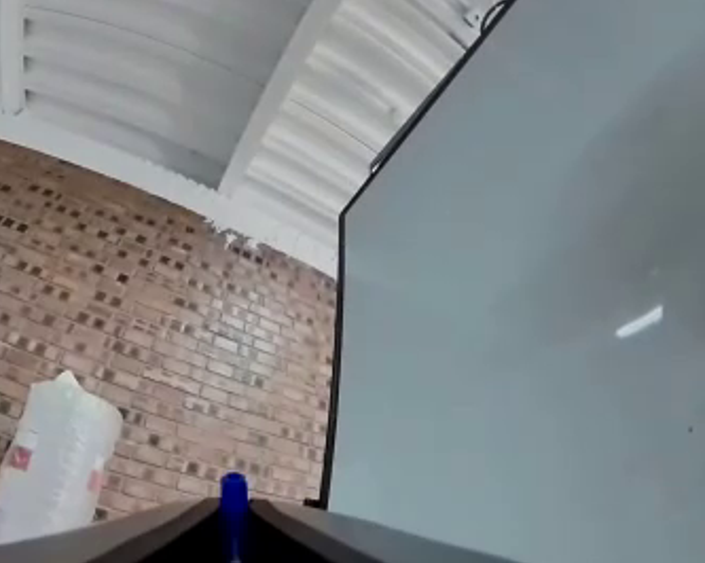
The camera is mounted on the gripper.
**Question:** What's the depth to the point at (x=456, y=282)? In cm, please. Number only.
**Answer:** 35.3

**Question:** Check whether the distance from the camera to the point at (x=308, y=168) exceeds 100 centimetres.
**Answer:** Yes.

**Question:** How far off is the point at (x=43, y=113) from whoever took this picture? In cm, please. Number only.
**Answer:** 131.0

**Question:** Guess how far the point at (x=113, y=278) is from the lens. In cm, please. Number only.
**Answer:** 107.6

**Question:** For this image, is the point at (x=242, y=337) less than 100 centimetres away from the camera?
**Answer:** No.

